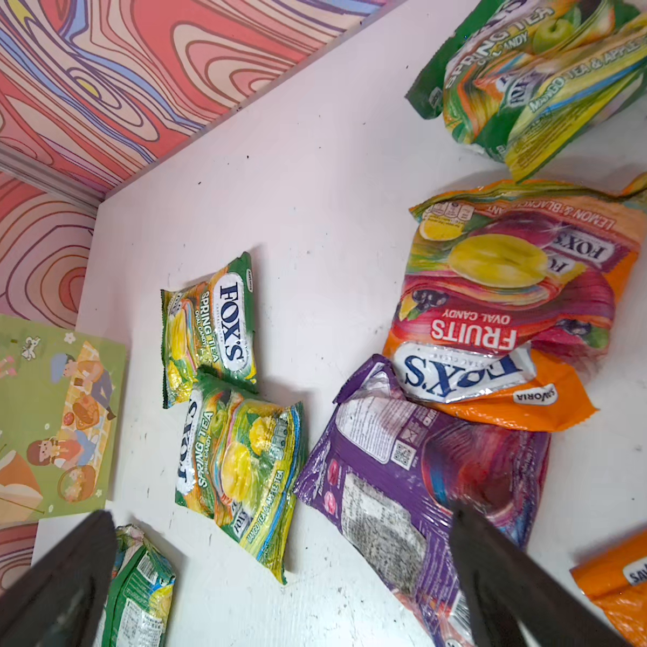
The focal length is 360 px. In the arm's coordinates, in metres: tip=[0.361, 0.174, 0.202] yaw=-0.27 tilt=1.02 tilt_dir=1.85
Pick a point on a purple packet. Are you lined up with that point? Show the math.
Purple packet: pixel (400, 459)
Spot straight below the gripper: (437, 492)
Error right in the image: about -0.018 m
Error up in the image: about 0.016 m
Image right, in the arm's axes = (cos(yaw), sin(yaw)) = (cos(-0.27), sin(-0.27)) = (0.964, -0.267)
Image up, in the arm's axes = (-sin(yaw), cos(yaw)) = (0.267, 0.964)
Move = error right * image right + error up * image up = -0.018 * (0.964, -0.267) + 0.016 * (0.267, 0.964) = (-0.013, 0.020) m
Goal = tip + move = (0.361, 0.174) + (-0.013, 0.020) = (0.348, 0.194) m
Distance to move = sqrt((-0.013)^2 + 0.020^2) = 0.024 m
Lined up (within 0.02 m)? 0.024 >= 0.02, so no
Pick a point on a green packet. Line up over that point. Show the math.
Green packet: pixel (206, 313)
Spot straight below the gripper: (437, 492)
Error right in the image: about -0.212 m
Error up in the image: about 0.151 m
Image right, in the arm's axes = (cos(yaw), sin(yaw)) = (cos(-0.27), sin(-0.27)) = (0.964, -0.267)
Image up, in the arm's axes = (-sin(yaw), cos(yaw)) = (0.267, 0.964)
Move = error right * image right + error up * image up = -0.212 * (0.964, -0.267) + 0.151 * (0.267, 0.964) = (-0.164, 0.202) m
Goal = tip + move = (0.361, 0.174) + (-0.164, 0.202) = (0.197, 0.376) m
Distance to move = sqrt((-0.164)^2 + 0.202^2) = 0.260 m
Lined up to begin with (within 0.02 m)? 0.260 >= 0.02, so no
